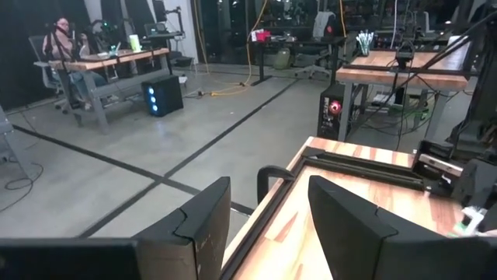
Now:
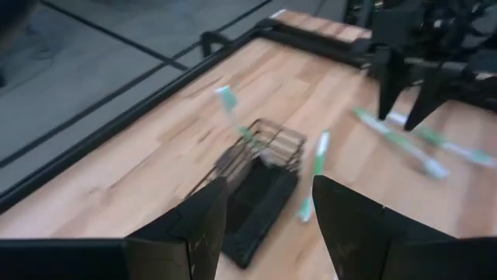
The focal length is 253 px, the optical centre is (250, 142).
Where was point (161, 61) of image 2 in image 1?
[152, 180]
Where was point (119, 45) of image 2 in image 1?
[105, 167]
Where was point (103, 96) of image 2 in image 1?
[89, 224]
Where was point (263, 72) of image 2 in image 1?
hidden
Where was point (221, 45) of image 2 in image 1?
[280, 178]
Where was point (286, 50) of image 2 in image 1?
[340, 177]
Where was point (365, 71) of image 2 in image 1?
[428, 192]
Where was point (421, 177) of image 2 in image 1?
out of view
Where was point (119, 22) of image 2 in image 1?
[104, 145]
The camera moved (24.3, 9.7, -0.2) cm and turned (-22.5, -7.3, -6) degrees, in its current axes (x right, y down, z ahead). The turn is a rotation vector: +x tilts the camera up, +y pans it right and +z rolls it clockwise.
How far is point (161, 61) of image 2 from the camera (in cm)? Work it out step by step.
In image 1: (152, 180)
Lens distortion: small
Corrected for the turn = (152, 180) rotated by (22.5, 7.3, 6) degrees = (188, 71)
Shift in x = 188 - 161 = 27 px
Pixels from centre = 188 - 250 = -62 px
Depth = (focal length * move right - pixels from centre * move ahead) / shift = (253 * 24.3 - (-62) * (-0.2)) / 27 = (6147.9 - 12.4) / 27 = 6135.5 / 27 = 227.2 cm
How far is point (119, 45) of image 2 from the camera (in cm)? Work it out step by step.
In image 1: (105, 167)
Lens distortion: small
Corrected for the turn = (105, 167) rotated by (22.5, 7.3, 6) degrees = (143, 53)
Shift in x = 143 - 119 = 24 px
Pixels from centre = 143 - 250 = -107 px
Depth = (focal length * move right - pixels from centre * move ahead) / shift = (253 * 24.3 - (-107) * (-0.2)) / 24 = (6147.9 - 21.4) / 24 = 6126.5 / 24 = 255.3 cm
